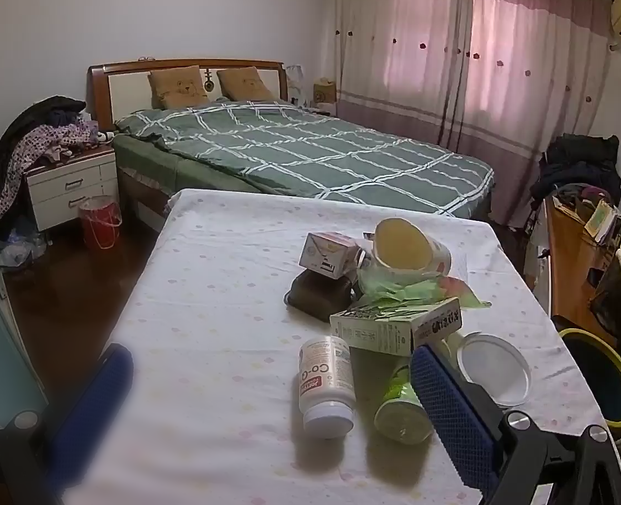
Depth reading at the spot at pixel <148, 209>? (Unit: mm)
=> about 1714 millimetres
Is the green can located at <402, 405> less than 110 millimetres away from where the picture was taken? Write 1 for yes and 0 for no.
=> 0
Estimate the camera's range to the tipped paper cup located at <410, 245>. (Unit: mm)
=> about 349 millimetres
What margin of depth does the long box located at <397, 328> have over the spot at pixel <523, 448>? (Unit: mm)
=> about 210 millimetres
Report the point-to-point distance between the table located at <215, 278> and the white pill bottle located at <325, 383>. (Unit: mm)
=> about 225 millimetres
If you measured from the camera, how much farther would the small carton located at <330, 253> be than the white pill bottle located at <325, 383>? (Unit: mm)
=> about 124 millimetres
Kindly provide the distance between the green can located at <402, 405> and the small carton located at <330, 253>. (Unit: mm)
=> about 191 millimetres
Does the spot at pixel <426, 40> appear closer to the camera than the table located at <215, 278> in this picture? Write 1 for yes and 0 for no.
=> 0
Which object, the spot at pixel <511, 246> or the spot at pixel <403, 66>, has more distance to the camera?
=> the spot at pixel <403, 66>
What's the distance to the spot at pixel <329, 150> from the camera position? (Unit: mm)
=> about 1822 millimetres
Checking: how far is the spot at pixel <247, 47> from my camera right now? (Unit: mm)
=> about 2650 millimetres
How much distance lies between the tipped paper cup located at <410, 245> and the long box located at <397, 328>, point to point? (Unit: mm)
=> about 112 millimetres
